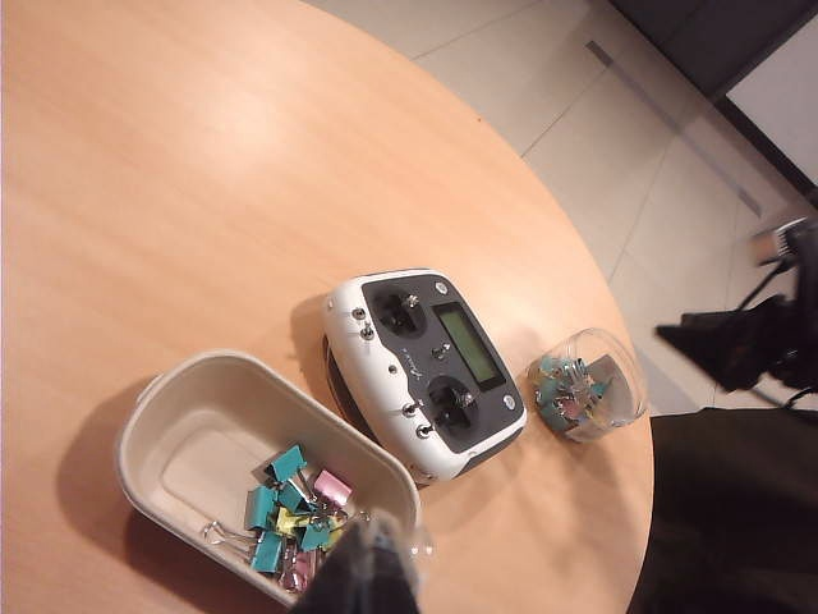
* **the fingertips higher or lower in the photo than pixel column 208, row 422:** Lower
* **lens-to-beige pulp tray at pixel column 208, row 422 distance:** 38.6 cm
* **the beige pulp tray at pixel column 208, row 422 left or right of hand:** Left
